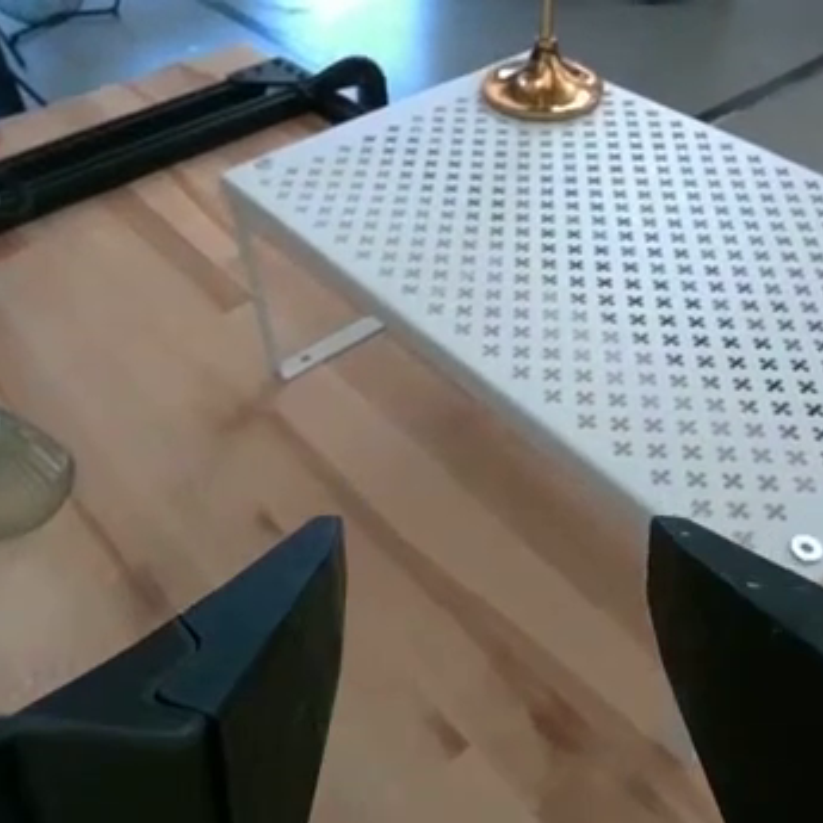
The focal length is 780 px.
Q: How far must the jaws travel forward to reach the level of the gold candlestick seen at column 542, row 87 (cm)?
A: 34.9 cm
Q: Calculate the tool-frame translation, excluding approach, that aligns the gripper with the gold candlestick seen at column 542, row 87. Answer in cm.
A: Right: 4.3 cm; up: 7.8 cm
